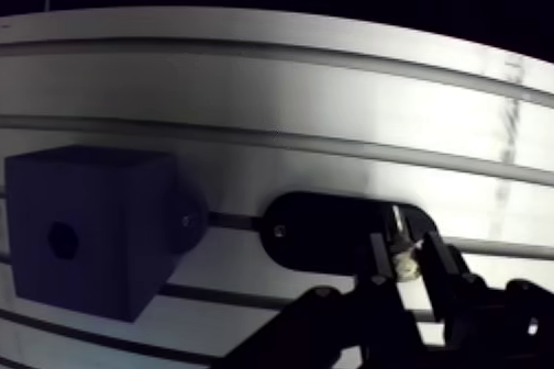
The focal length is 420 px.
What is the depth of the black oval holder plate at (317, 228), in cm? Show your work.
Physical size ≈ 4.4 cm
Opposite edges: (342, 274), (351, 197)
Size in the image = √((351 − 342)² + (274 − 197)²) = 78 px
Depth = focal length × physical size / size in the image = 420 × 4.4 / 78 = 23.7 cm
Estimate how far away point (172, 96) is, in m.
0.226
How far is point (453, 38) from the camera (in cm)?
22.5
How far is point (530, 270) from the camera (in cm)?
26.0
